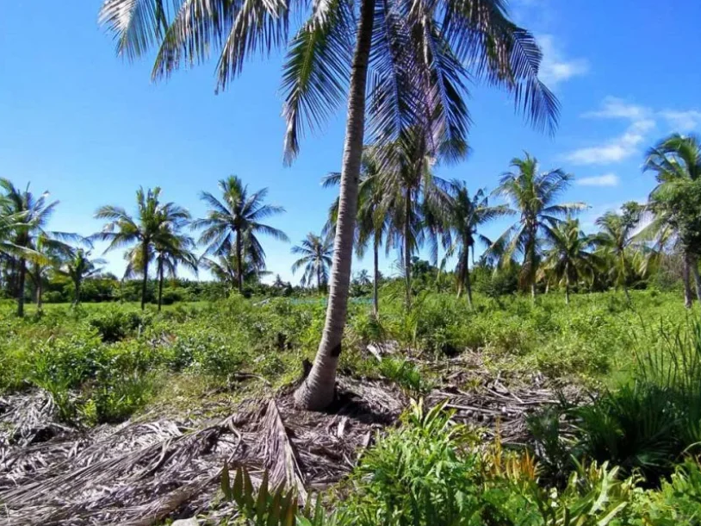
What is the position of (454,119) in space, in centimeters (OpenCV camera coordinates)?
(141, -190, 535)

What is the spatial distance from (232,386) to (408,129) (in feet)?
15.3

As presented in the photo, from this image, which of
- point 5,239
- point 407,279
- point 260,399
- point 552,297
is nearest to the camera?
point 260,399

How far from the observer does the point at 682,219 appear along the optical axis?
1560 centimetres

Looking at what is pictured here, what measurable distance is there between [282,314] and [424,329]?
5.64m

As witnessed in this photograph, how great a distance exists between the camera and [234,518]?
2579mm

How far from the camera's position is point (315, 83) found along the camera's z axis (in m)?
5.20

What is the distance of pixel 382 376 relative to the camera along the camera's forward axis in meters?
5.59

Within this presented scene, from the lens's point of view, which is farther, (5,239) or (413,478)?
(5,239)

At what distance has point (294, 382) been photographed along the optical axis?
17.4ft

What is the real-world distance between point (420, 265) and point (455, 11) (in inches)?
1276

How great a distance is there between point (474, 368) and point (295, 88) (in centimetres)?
481

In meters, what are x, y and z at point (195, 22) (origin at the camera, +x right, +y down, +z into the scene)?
(-1.70, -2.63, 4.69)

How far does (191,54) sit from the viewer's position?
193 inches

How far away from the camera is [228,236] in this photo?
82.6ft

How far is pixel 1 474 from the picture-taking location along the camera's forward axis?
12.0ft

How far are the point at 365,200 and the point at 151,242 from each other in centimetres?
1513

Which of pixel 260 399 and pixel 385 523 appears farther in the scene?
pixel 260 399

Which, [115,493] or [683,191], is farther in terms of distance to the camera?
[683,191]

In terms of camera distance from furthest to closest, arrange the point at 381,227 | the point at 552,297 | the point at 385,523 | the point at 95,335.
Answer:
the point at 552,297 → the point at 381,227 → the point at 95,335 → the point at 385,523

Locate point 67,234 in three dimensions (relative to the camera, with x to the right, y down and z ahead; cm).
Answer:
(-1682, -156, 2497)

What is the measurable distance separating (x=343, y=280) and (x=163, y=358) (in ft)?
15.7

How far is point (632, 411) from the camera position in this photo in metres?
2.91
